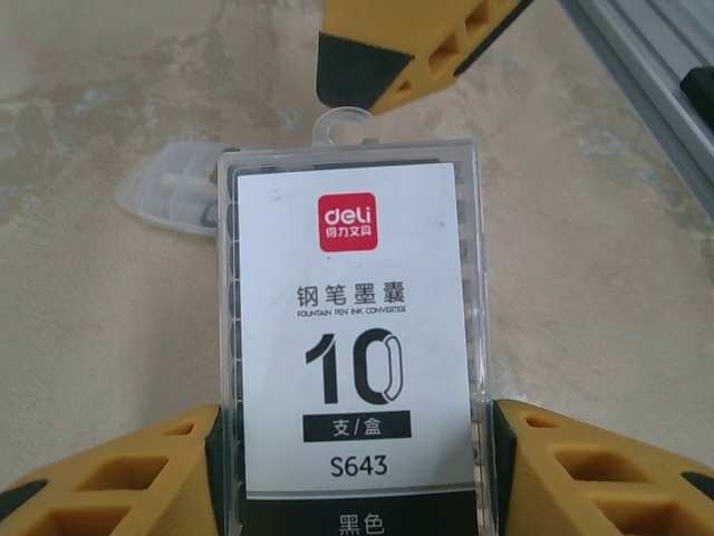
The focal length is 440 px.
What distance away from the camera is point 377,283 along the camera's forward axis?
8.7 cm

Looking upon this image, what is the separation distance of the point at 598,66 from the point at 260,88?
0.680 feet

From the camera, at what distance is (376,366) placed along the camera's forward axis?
0.278ft

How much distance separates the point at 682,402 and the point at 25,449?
21.9 cm

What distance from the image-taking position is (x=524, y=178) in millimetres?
209

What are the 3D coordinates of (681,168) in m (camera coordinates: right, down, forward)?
(0.169, -0.050, 0.221)

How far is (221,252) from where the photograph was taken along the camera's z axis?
0.090 m

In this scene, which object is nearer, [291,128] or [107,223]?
[107,223]

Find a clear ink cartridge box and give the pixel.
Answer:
(357,336)

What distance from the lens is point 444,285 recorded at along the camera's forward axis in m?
0.086

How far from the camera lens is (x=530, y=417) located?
0.267 feet

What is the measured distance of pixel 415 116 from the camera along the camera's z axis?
0.751 feet

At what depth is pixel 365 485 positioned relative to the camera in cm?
8.2

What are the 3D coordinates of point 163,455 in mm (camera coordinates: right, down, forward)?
(-31, 31, 71)

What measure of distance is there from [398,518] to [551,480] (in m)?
0.031

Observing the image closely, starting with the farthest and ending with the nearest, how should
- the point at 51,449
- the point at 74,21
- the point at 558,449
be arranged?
the point at 74,21
the point at 51,449
the point at 558,449

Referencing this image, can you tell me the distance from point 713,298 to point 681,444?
69mm

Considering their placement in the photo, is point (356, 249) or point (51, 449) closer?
point (356, 249)
